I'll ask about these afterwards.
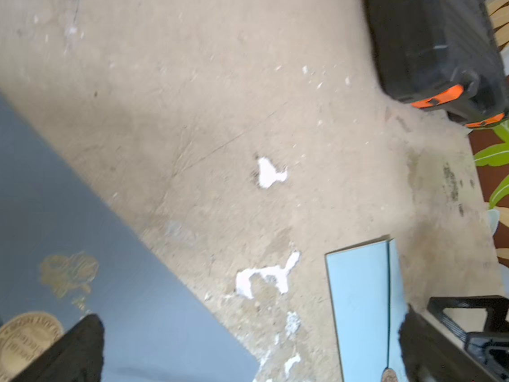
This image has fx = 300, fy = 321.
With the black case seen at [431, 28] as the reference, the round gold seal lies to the left in the picture.
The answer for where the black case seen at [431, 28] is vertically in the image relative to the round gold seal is up.
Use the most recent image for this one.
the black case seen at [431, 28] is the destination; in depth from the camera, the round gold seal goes farther
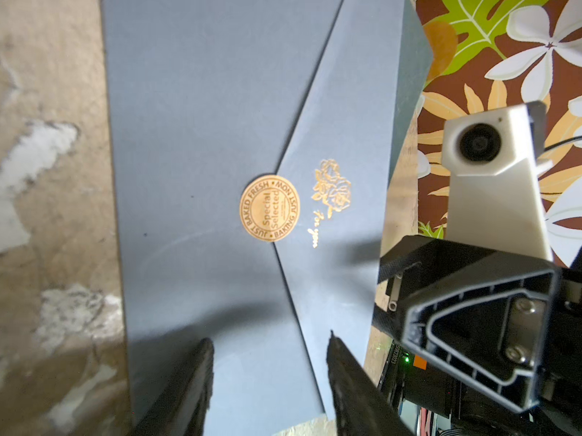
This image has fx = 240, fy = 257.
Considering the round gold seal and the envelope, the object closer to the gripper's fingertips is the round gold seal.
